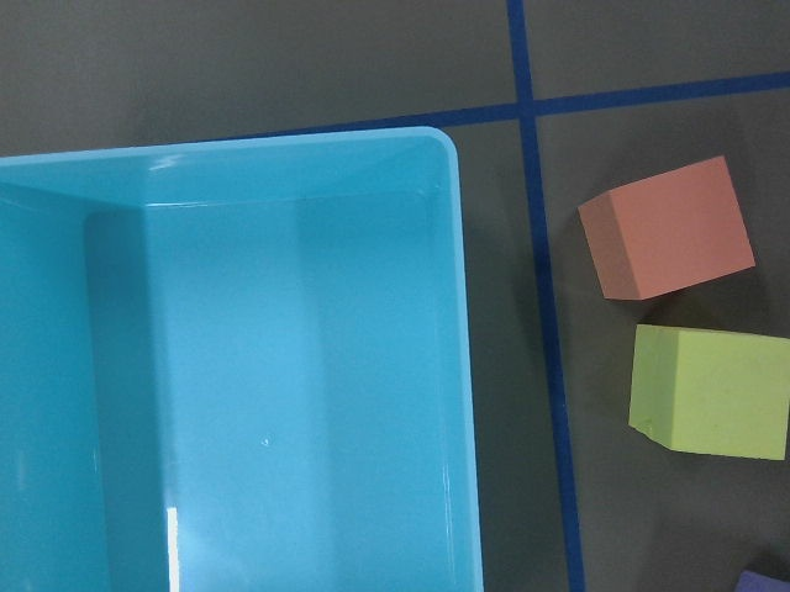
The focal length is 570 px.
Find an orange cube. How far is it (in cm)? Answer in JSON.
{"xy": [664, 233], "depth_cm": 29.9}
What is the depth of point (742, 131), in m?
0.352
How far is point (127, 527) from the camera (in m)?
0.363
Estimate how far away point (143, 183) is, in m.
0.310
